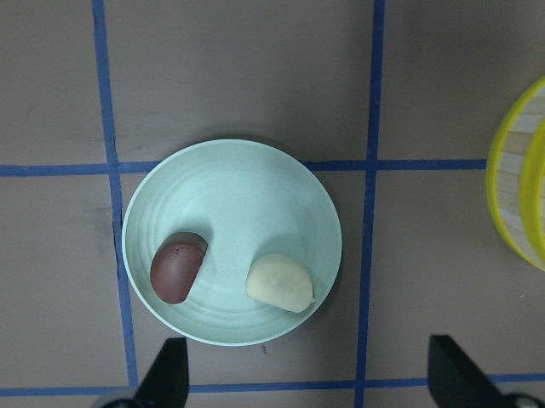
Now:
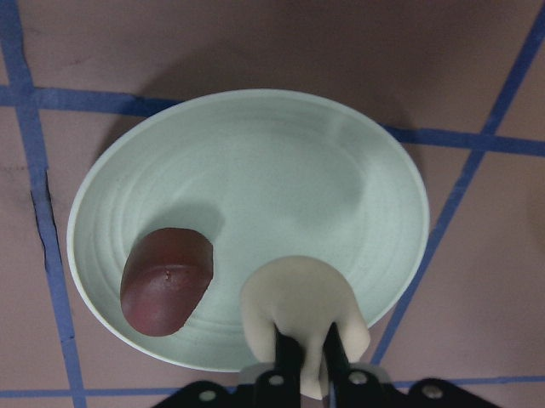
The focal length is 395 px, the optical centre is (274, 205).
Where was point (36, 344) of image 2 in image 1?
[108, 339]
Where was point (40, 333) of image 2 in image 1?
[111, 329]
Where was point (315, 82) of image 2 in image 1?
[255, 142]
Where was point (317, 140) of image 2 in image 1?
[262, 172]
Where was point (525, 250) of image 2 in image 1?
[442, 243]
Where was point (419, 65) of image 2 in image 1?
[310, 125]
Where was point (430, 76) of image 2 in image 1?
[319, 129]
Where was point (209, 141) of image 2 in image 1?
[202, 179]
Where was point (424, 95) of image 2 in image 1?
[320, 141]
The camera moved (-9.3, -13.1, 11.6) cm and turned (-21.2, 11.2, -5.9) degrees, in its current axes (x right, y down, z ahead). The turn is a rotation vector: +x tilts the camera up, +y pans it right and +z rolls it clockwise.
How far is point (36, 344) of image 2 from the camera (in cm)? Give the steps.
Same point in image 1: (108, 339)
Lens distortion: small
With the camera's turn undone = (108, 339) rotated by (21.2, -11.2, 5.9) degrees = (12, 171)
Disparity in y = 171 − 344 = -173 px
Pixels from centre = 171 − 205 = -34 px
Depth = (focal length × move down − pixels from centre × move ahead) ÷ disparity = (395 × (-13.1) − (-34) × 11.6) ÷ (-173) = (-5174.5 − (-394.4)) ÷ (-173) = -4780.1 ÷ (-173) = 27.6 cm
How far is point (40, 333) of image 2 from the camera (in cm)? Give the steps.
Same point in image 1: (111, 329)
Lens distortion: small
With the camera's turn undone = (111, 329) rotated by (21.2, -11.2, 5.9) degrees = (14, 161)
Disparity in y = 161 − 333 = -172 px
Pixels from centre = 161 − 205 = -44 px
Depth = (focal length × move down − pixels from centre × move ahead) ÷ disparity = (395 × (-13.1) − (-44) × 11.6) ÷ (-172) = (-5174.5 − (-510.4)) ÷ (-172) = -4664.1 ÷ (-172) = 27.1 cm
